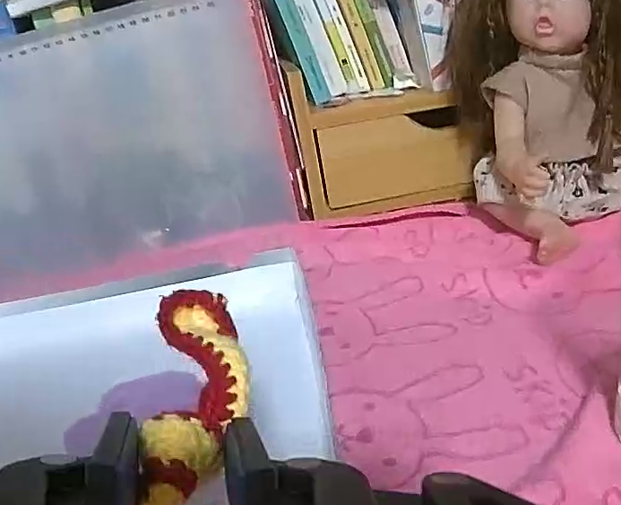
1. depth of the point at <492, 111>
0.507 meters
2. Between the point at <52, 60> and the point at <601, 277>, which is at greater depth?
the point at <52, 60>
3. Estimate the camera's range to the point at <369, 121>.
0.552 meters
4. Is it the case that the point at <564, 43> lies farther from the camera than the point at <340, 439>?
yes
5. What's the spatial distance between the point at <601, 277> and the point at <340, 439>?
0.210 meters
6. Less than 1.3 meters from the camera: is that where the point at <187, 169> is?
yes
